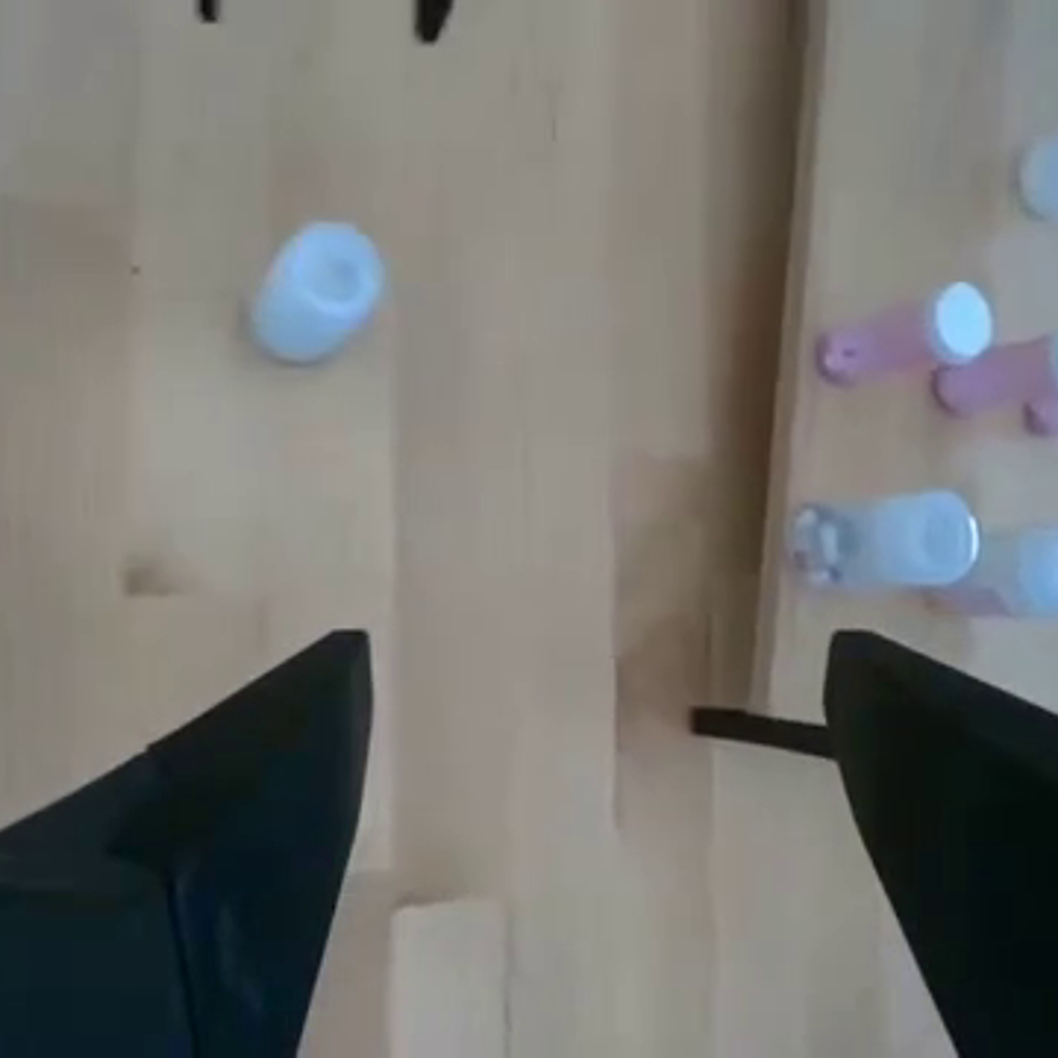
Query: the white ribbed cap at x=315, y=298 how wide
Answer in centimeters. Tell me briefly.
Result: Width-wise, the white ribbed cap at x=315, y=298 comes in at 3.3cm.
